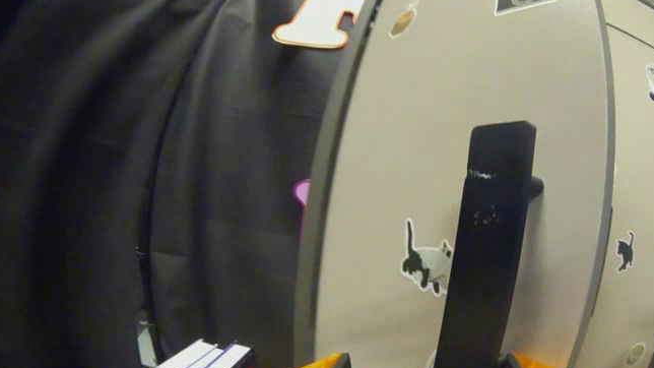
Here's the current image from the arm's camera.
With pixel <479, 313> set to zero depth, pixel <171, 183> sits at 489 millimetres.
With pixel <550, 311> set to zero depth, pixel <305, 128> sits at 539 millimetres.
With pixel <478, 280> set to zero depth, pixel <317, 297> sits at 166 millimetres.
Looking through the camera, pixel <263, 31> is about 685 millimetres away.
From pixel <478, 280> to pixel <479, 313> it is 16 millimetres.
